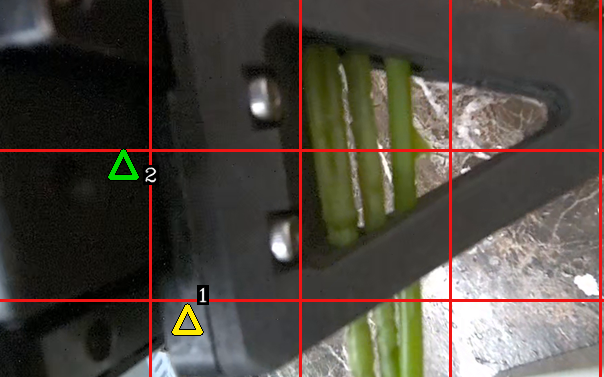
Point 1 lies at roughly 7.8 cm from the camera.
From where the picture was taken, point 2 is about 7.1 cm away.
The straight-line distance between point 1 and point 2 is 2.5 cm.
